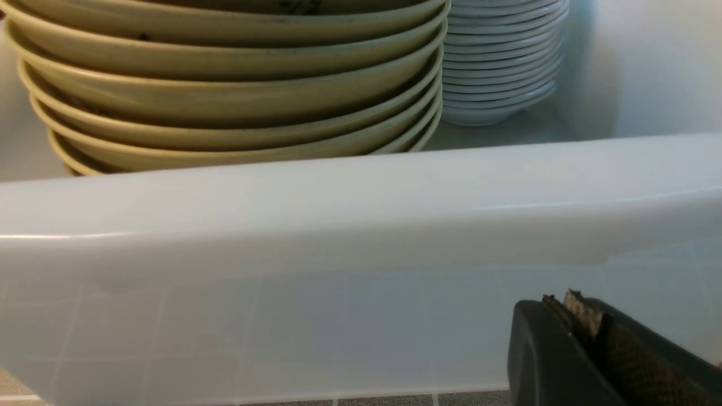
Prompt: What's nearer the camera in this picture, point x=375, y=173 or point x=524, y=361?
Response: point x=524, y=361

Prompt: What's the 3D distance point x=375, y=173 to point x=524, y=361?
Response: 6 centimetres

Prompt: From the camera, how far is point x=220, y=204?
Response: 13 centimetres

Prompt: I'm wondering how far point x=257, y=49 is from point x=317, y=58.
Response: 2 centimetres

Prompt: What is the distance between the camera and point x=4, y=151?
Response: 27 centimetres

